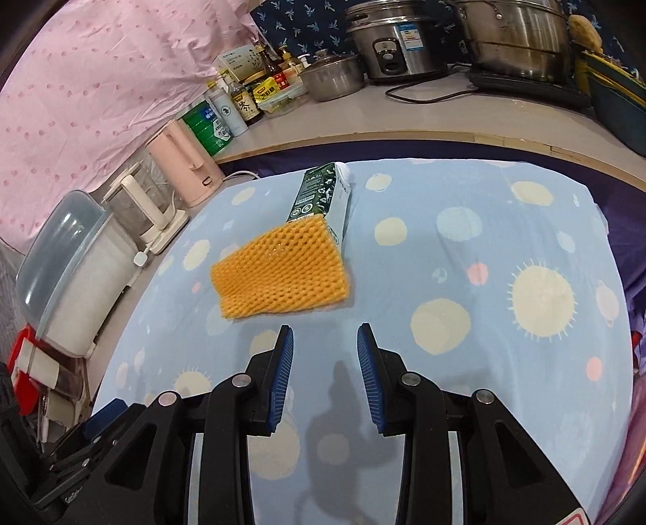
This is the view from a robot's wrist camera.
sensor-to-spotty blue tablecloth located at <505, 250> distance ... 17.8 centimetres
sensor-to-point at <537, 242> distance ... 16.6 centimetres
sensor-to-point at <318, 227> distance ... 18.7 centimetres
